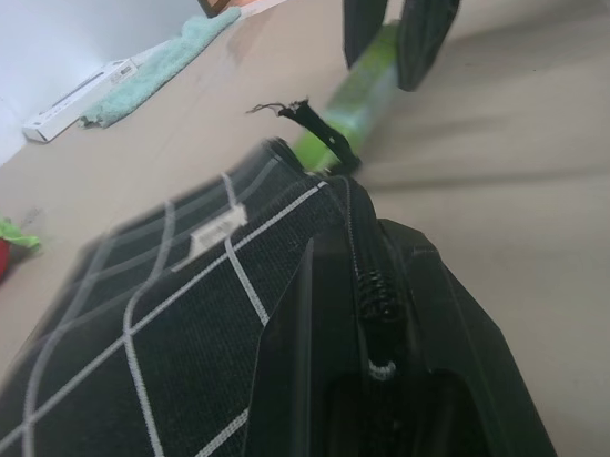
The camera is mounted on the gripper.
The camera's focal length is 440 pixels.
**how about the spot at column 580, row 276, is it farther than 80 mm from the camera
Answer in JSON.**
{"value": true}

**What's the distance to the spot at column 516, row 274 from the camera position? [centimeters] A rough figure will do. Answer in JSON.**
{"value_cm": 16}

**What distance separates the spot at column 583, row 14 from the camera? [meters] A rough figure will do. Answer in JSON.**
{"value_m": 0.25}

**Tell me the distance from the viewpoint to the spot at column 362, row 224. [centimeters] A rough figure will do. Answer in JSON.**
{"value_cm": 8}

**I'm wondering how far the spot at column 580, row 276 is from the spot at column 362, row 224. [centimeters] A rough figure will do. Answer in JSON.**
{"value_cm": 10}

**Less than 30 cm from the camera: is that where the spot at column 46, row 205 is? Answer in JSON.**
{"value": false}

